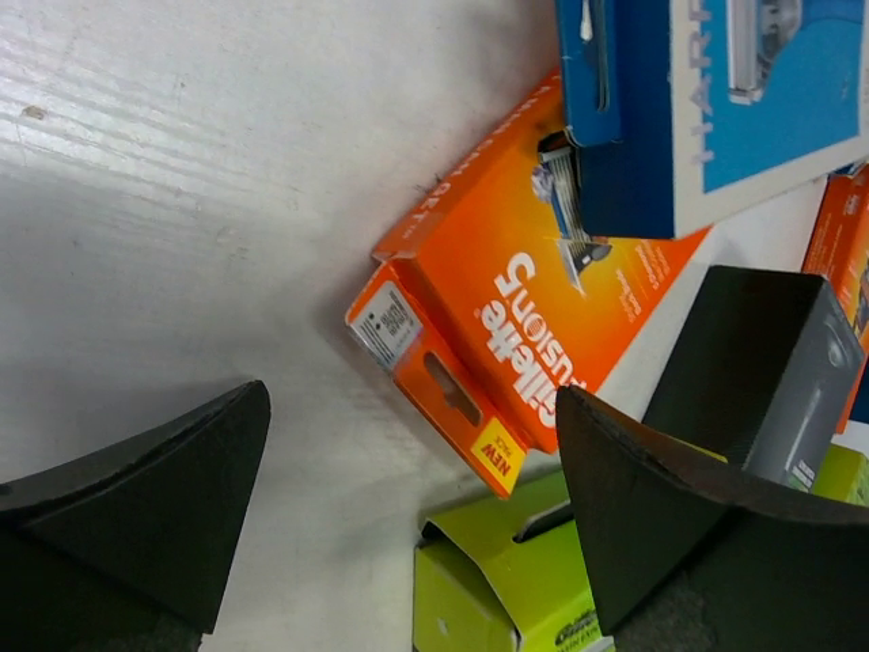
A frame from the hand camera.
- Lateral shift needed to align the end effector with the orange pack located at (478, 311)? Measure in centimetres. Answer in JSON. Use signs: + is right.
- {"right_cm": 1.9}
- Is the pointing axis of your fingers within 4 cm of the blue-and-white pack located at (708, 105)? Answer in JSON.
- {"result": false}
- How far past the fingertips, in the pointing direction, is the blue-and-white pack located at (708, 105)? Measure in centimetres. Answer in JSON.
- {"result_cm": 6.9}
